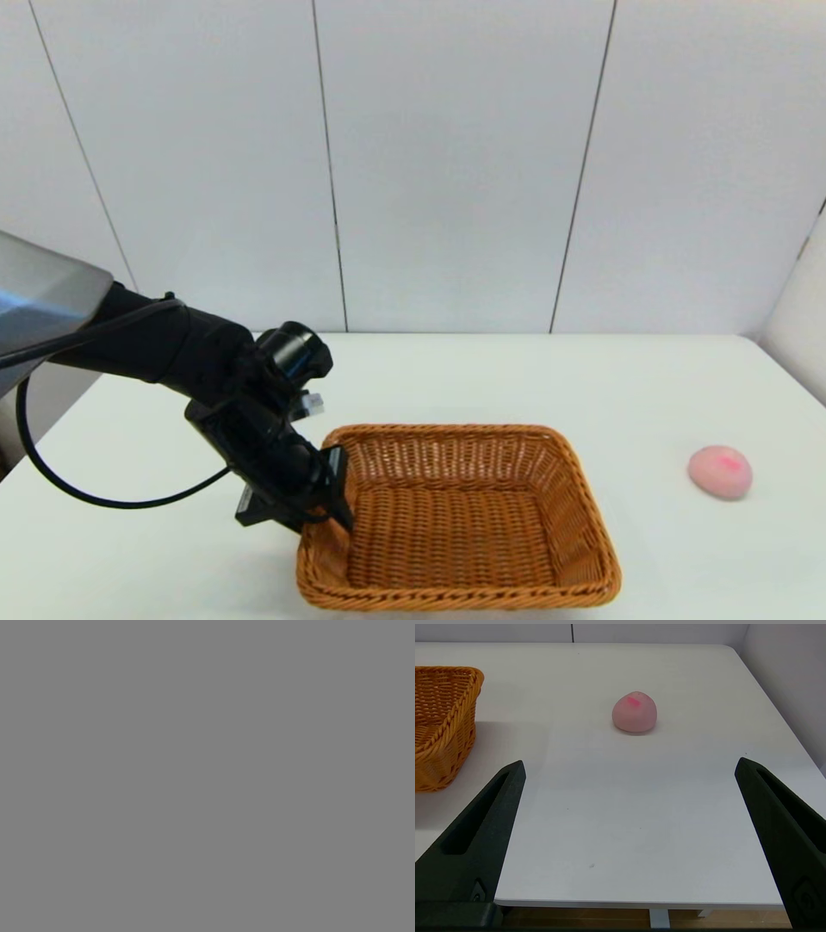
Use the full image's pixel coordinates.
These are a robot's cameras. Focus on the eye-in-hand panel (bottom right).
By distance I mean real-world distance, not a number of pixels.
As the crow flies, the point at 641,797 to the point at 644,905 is 11.5cm.
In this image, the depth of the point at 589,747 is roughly 37.0cm.
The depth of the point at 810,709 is 40.2cm.
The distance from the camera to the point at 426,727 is 38.0cm.
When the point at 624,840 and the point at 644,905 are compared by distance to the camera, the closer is the point at 644,905.
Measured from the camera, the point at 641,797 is 31.4cm away.
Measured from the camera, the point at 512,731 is 38.9cm away.
